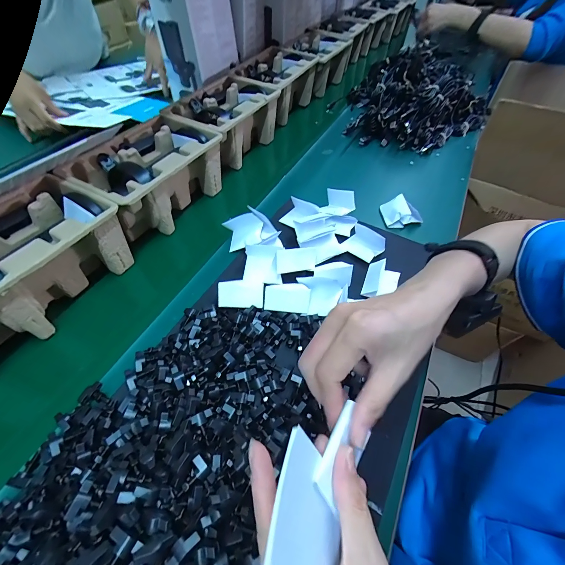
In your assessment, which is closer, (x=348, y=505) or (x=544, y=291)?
(x=348, y=505)

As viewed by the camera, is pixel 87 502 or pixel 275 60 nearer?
pixel 87 502

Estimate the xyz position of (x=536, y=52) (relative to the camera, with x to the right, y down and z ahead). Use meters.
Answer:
(0.637, -0.577, 0.726)

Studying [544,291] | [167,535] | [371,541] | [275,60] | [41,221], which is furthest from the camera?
[275,60]

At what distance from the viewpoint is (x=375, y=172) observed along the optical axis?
0.66 metres

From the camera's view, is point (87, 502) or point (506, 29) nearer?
point (87, 502)

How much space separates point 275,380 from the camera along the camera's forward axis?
33.9cm

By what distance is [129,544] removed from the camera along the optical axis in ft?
0.66

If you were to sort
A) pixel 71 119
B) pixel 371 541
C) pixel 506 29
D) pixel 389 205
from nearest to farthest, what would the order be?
1. pixel 371 541
2. pixel 389 205
3. pixel 71 119
4. pixel 506 29

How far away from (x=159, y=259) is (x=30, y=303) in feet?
0.65

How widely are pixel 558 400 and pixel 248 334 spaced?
29.3 centimetres

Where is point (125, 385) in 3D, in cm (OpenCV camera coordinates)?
(-17.7, 11.7, 32.7)

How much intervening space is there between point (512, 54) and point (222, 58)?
39.19 inches

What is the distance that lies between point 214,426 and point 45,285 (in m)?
0.29

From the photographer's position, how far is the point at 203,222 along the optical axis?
58.2cm

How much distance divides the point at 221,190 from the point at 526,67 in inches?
37.06

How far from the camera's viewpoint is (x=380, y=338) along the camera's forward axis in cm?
18.9

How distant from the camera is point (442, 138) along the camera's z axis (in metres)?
0.70

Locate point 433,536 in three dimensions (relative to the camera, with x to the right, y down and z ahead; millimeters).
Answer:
(166, 278, 312)

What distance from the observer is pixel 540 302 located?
0.28 metres

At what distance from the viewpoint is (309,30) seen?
0.96m

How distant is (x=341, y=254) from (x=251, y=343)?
209mm

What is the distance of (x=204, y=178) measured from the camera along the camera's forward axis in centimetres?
54.0
